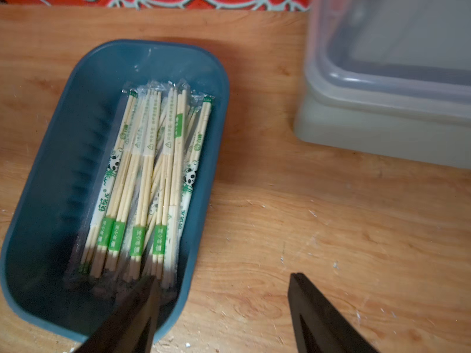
Please state the horizontal and vertical adjustment that aligns the gripper's axis with the blue storage box at pixel (122, 64). Report lengths in centimetres. Answer: left 12.6 centimetres, up 9.0 centimetres
fingertips to the blue storage box at pixel (122, 64), forward component along the gripper's pointing direction only (centimetres)? Answer: 20.7 centimetres
